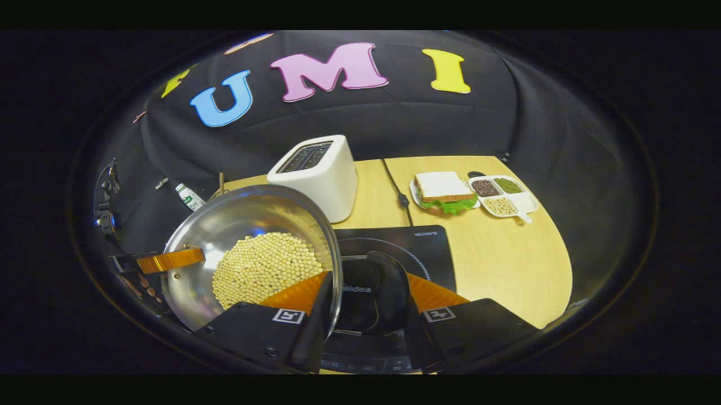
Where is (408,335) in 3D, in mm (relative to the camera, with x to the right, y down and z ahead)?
(28, 80, 71)

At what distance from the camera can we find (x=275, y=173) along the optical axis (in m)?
0.261

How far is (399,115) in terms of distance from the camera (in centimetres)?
50.6

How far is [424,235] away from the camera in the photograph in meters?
0.249

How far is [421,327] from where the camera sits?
2.43 inches

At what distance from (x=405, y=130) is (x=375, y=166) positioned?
10.13 inches

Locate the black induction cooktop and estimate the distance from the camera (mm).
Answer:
[420, 247], 234 mm

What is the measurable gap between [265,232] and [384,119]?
575 mm

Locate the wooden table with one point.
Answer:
(507, 253)

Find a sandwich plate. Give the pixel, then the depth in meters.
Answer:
(444,191), 0.292 meters

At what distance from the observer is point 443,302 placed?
0.080 meters

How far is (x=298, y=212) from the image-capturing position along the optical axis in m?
0.184

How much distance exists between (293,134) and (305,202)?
1.945 feet

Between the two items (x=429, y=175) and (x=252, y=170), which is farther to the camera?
(x=252, y=170)

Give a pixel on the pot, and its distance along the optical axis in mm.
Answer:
(237,225), 212 mm

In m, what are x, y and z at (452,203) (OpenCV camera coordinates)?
(0.176, -0.026, 0.292)

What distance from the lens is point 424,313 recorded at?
0.220 feet

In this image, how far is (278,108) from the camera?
1.531 feet

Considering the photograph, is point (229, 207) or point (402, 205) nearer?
point (229, 207)

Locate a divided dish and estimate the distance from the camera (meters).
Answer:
(501,197), 0.299 meters

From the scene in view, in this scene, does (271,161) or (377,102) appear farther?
(271,161)

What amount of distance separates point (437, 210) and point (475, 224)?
0.088 meters
